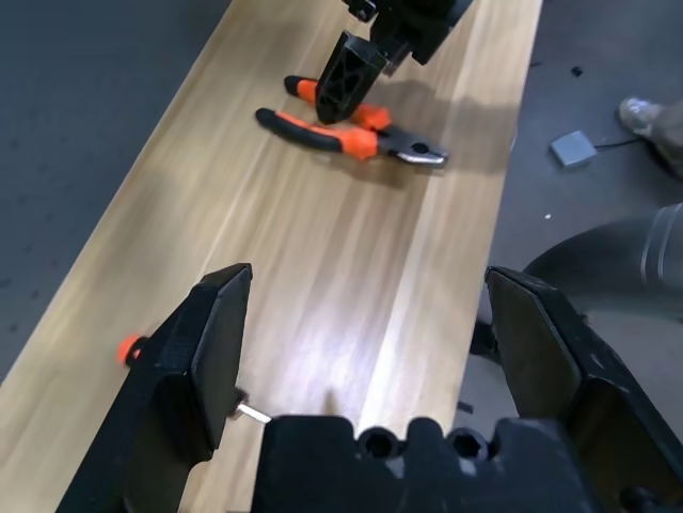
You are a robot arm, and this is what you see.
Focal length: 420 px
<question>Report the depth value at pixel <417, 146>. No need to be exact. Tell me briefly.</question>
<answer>31 cm, roughly.</answer>
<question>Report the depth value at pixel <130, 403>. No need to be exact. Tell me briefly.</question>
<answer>7 cm, roughly.</answer>
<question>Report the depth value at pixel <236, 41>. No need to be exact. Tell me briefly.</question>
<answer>39 cm, roughly.</answer>
